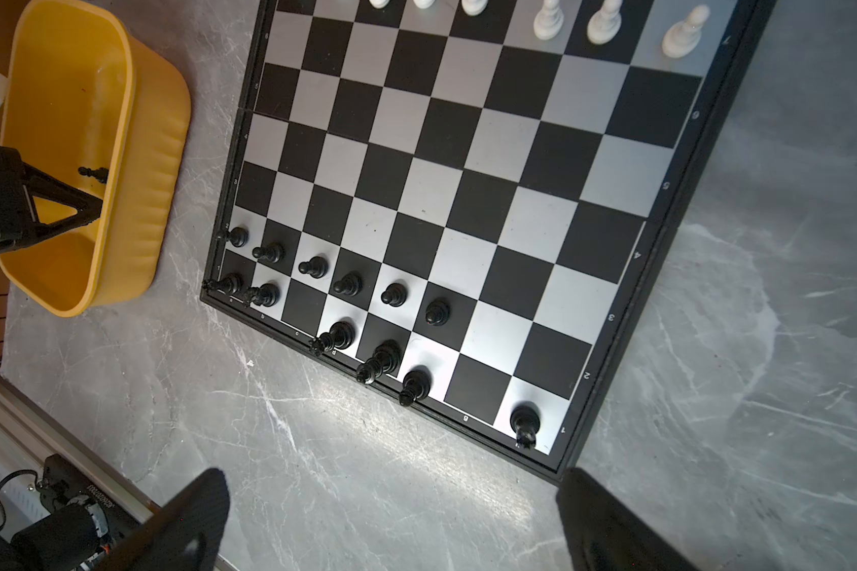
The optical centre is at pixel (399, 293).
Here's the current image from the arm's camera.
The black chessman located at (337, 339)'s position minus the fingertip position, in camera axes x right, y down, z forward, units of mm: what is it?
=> -38, -17, 152
